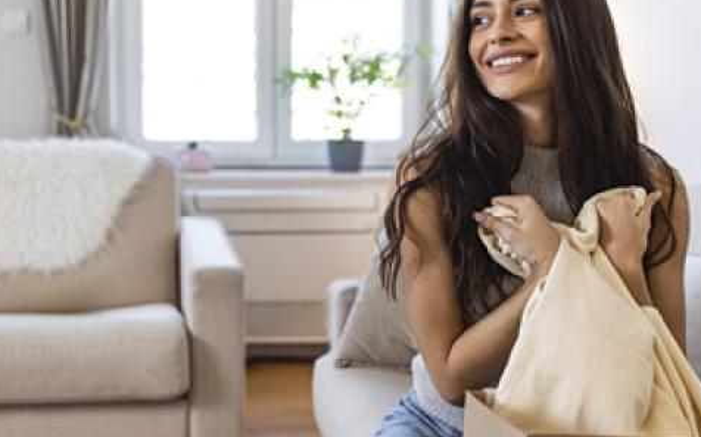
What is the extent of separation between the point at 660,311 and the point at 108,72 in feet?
12.6

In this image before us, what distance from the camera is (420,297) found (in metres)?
1.81

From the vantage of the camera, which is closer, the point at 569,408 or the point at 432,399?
the point at 569,408

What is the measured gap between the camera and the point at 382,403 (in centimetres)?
273

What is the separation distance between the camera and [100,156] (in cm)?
419

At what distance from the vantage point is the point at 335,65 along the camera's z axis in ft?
18.1

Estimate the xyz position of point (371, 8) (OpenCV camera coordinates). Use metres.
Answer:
(0.08, -0.82, 5.61)

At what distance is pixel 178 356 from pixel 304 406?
123 cm

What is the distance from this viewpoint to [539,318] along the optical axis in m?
1.42

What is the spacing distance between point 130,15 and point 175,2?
18cm

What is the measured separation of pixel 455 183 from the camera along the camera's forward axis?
6.03 ft

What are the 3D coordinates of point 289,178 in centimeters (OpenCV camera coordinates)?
(-23, -15, 528)

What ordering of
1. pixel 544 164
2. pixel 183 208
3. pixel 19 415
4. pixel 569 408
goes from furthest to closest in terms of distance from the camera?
pixel 183 208 > pixel 19 415 > pixel 544 164 > pixel 569 408

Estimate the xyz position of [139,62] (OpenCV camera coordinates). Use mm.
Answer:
(-808, -597, 5457)

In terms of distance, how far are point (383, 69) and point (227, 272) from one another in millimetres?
2253

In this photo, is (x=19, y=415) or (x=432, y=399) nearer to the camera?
(x=432, y=399)

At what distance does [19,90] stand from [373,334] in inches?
103

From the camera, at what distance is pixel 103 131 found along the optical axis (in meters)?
5.37

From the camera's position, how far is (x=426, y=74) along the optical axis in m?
5.71

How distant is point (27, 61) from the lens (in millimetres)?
5277

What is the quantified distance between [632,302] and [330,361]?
1761 mm

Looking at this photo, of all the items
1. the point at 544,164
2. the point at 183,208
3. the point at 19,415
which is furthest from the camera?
the point at 183,208

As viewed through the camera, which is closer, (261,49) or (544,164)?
(544,164)
